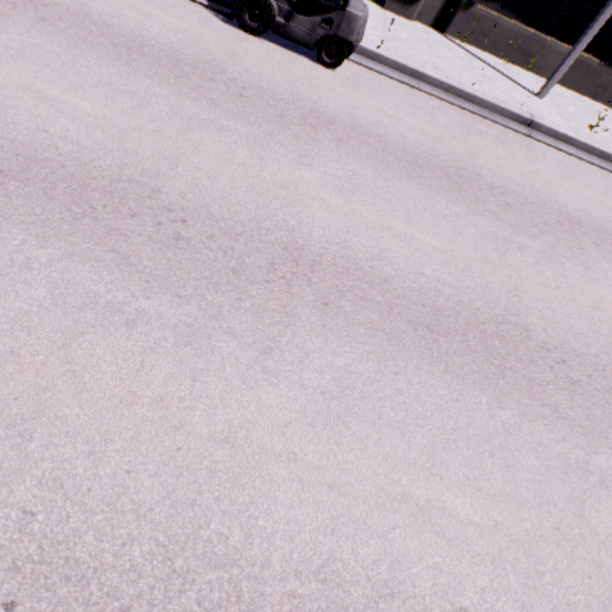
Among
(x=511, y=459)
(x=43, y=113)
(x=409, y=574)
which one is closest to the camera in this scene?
(x=409, y=574)

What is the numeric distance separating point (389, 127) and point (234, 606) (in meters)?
8.11

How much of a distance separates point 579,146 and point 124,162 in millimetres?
11038

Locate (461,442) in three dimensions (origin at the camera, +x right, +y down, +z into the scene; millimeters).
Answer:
(1472, 1305, 5010)

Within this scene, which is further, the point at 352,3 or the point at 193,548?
the point at 352,3

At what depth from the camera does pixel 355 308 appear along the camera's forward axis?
5623mm

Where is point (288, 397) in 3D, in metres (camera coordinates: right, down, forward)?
(-0.18, 0.81, 4.51)

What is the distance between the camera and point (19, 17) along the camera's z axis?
6699 mm

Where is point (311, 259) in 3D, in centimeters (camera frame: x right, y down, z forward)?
(4, -57, 585)

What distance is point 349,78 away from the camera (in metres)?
9.95

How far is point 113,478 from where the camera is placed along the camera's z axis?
3.47 metres

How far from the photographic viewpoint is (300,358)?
4.84 meters

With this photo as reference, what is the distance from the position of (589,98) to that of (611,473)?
13.5m

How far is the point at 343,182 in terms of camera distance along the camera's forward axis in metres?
7.24

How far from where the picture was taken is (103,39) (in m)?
7.23

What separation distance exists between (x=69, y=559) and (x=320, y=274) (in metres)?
3.71

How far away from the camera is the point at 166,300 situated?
4.61 m

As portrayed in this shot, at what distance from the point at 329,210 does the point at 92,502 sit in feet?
15.1

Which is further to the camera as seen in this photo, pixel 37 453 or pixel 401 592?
pixel 401 592

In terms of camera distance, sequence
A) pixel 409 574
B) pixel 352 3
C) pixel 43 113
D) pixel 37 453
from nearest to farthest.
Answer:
pixel 37 453, pixel 409 574, pixel 43 113, pixel 352 3

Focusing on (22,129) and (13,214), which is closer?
(13,214)

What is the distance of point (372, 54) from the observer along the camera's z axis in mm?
10847

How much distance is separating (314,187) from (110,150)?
277cm
